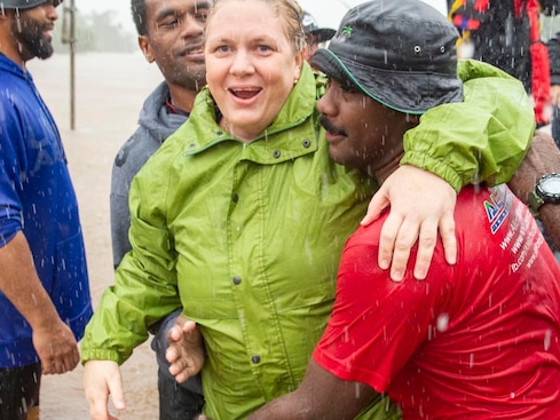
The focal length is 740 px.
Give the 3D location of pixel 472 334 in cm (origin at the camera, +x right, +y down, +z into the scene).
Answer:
(49, 32, 191)

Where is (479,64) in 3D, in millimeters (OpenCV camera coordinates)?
(641, -469, 2466)

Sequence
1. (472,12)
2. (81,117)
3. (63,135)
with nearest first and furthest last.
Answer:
(472,12) → (63,135) → (81,117)

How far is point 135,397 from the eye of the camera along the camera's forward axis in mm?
5001

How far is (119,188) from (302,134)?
0.97 metres

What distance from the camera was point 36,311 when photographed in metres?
3.32

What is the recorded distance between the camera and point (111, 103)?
81.4ft

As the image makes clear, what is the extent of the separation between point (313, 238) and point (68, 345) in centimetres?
179

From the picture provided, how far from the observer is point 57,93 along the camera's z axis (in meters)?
26.4

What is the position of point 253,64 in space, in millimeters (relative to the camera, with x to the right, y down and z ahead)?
(-82, -441, 2270)

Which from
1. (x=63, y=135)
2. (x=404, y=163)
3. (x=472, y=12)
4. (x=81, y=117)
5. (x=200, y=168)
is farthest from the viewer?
(x=81, y=117)

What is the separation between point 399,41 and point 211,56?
0.63 metres

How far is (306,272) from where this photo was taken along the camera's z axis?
2.16 m

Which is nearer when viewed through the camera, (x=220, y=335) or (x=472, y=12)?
(x=220, y=335)

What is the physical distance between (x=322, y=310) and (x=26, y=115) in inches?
74.7

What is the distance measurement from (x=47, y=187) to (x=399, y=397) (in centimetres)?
214

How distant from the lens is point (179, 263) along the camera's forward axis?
2340 mm

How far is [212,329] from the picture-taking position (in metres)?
2.28

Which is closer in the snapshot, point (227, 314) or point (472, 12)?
point (227, 314)

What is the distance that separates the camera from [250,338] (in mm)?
2228

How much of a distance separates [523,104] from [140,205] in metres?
1.21

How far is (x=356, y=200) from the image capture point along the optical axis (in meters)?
2.20
